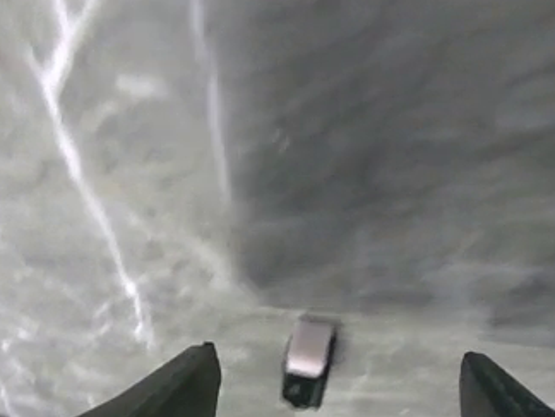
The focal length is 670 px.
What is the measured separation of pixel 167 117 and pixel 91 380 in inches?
6.30

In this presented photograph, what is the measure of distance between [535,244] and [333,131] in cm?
4.4

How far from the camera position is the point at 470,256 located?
0.128 meters

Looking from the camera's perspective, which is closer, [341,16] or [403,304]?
[341,16]

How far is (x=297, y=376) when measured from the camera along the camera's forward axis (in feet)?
0.547

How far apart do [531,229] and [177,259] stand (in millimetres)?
80

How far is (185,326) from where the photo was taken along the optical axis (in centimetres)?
18.9

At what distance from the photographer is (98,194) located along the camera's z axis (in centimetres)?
14.3

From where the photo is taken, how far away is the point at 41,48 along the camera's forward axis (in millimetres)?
113

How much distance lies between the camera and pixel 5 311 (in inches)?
8.29

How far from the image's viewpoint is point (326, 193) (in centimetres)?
12.3

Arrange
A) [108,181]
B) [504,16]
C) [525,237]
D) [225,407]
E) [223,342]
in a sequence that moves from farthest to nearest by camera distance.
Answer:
[225,407] → [223,342] → [108,181] → [525,237] → [504,16]

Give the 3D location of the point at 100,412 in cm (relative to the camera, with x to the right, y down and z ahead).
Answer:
(-2.7, 3.2, 10.5)

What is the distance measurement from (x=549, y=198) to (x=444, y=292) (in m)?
0.039

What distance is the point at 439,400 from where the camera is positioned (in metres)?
0.190

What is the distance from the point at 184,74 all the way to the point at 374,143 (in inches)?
1.24

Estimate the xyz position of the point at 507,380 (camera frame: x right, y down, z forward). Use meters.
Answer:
(0.041, 0.030, 0.113)

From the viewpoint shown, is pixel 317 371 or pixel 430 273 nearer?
pixel 430 273

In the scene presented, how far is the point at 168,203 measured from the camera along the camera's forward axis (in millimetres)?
140

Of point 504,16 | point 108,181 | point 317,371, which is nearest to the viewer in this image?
point 504,16

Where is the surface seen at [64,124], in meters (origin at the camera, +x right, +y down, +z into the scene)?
(-0.037, -0.015, 0.127)

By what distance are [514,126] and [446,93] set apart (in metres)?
0.012

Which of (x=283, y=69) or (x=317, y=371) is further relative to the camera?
(x=317, y=371)
